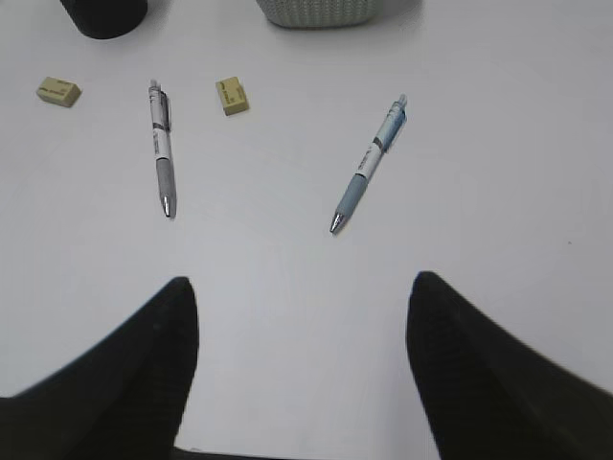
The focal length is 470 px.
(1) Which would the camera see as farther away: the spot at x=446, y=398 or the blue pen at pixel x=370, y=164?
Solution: The blue pen at pixel x=370, y=164.
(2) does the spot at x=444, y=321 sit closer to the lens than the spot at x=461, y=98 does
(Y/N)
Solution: Y.
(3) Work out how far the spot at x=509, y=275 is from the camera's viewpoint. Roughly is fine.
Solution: Roughly 35 cm.
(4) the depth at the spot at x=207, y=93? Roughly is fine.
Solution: Roughly 44 cm.
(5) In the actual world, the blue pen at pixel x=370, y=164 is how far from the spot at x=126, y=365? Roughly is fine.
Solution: Roughly 32 cm.
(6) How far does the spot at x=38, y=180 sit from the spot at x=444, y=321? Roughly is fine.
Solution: Roughly 41 cm.
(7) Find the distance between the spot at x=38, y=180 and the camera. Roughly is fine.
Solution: Roughly 41 cm.
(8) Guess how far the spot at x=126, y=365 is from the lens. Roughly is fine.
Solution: Roughly 8 cm.
